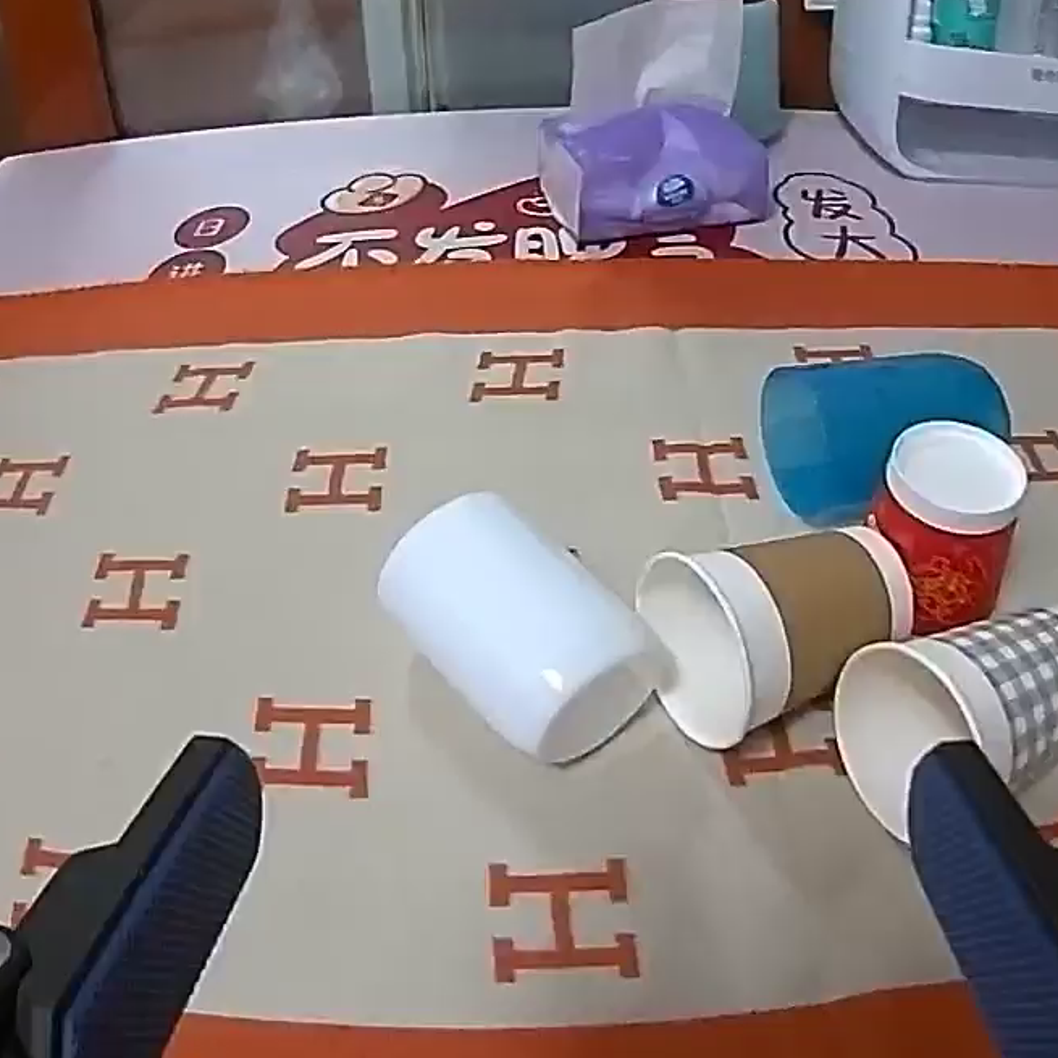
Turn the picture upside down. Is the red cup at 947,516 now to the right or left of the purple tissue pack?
left
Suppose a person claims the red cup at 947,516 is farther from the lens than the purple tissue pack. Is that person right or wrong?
wrong
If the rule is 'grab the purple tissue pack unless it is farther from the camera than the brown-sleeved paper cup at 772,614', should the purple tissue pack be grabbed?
no
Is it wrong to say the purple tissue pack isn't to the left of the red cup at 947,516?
yes
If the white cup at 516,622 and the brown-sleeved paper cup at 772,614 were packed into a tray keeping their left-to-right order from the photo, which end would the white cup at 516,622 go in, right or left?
left
